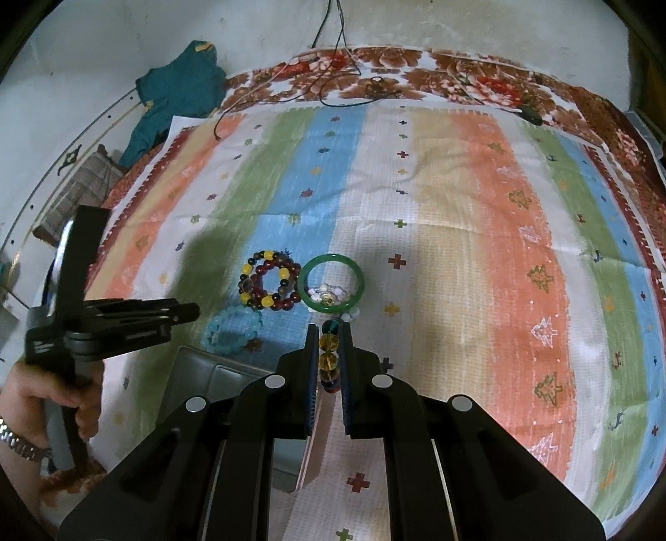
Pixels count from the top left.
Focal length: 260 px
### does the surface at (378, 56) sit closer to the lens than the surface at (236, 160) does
No

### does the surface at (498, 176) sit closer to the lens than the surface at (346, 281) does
No

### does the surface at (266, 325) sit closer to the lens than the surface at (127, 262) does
Yes

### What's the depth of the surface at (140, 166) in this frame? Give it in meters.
Around 0.607 m

